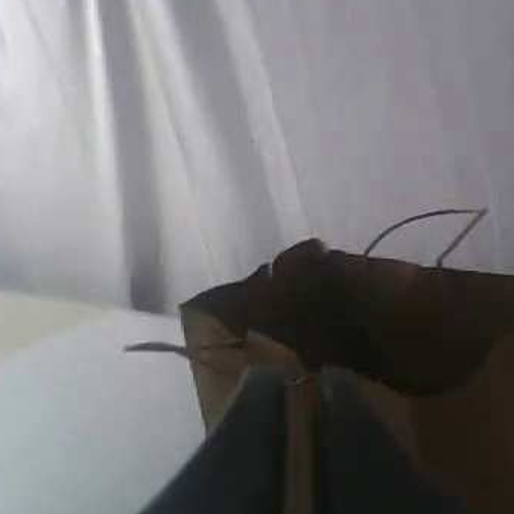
Q: Is the bag seen at (479,406) to the gripper's left or to its right?
1) right 2) left
A: 1)
Q: How far does the bag seen at (479,406) lie from the point of view of this shot?
1) 6.5in 2) 14.0in 3) 30.1in
A: 2)
